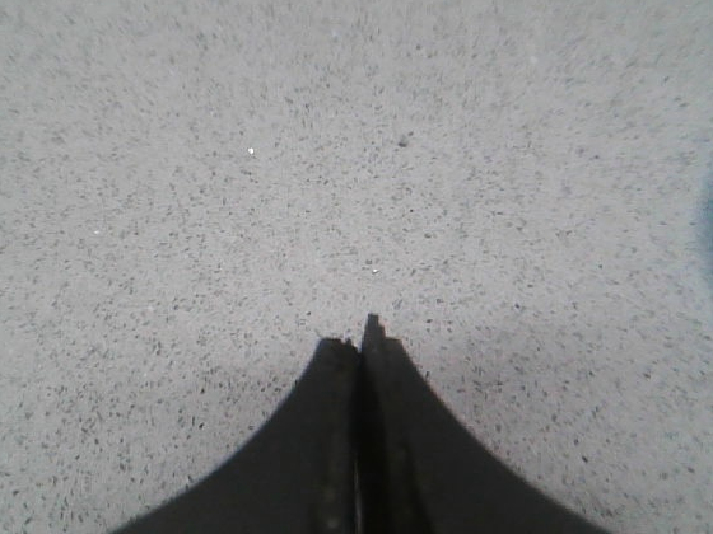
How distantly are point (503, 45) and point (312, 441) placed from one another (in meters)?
0.318

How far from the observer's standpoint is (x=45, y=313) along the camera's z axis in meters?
0.295

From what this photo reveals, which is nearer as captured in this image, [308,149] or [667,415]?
[667,415]

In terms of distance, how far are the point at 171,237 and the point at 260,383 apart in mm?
88

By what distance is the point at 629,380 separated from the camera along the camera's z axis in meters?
0.268

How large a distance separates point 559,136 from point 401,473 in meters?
0.280

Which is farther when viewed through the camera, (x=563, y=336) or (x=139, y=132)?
(x=139, y=132)

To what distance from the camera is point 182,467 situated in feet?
0.862

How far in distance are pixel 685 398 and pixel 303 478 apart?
241 millimetres

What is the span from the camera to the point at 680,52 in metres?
0.340

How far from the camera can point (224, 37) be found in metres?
0.362

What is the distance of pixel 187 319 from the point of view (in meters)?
0.290

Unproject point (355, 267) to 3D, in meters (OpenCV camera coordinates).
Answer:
(0.000, 0.000, 0.297)

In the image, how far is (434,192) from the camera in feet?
1.023

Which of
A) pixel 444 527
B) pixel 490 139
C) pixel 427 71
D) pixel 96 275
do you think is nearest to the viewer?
pixel 444 527

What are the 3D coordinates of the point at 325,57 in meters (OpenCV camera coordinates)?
(-0.018, -0.119, 0.352)

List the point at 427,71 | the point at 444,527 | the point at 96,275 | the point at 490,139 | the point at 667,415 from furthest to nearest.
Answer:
the point at 427,71
the point at 490,139
the point at 96,275
the point at 667,415
the point at 444,527

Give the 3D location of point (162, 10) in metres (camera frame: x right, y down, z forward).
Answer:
(-0.117, -0.154, 0.373)

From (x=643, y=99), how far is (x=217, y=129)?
228 mm

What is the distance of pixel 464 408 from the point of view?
267 mm

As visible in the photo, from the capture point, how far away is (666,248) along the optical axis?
11.52 inches

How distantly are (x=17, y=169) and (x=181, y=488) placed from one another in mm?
191
